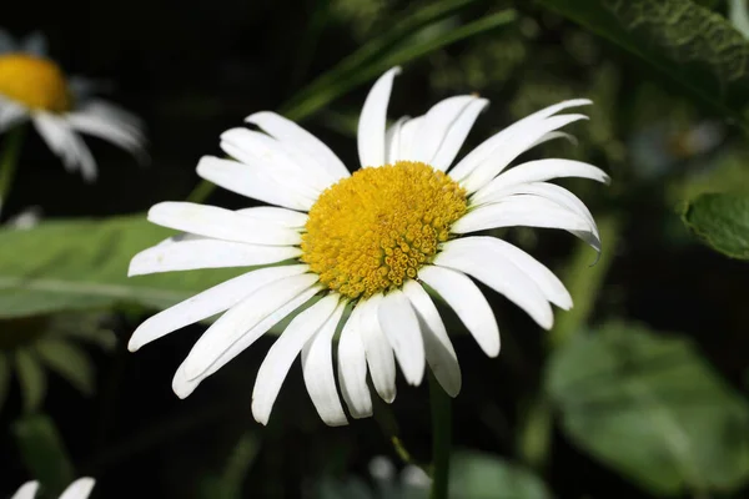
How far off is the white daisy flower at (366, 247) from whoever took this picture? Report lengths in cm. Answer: Roughly 12.3cm from the viewpoint.
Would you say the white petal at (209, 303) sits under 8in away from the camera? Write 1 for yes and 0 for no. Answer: 1
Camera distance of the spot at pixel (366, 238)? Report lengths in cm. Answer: That's 12.4cm.
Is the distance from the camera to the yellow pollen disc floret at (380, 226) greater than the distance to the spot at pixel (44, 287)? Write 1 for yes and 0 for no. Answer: 0
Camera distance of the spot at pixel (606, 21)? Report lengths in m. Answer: Its depth is about 0.136m.
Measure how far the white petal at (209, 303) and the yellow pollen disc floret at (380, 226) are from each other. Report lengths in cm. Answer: roughly 1.8cm
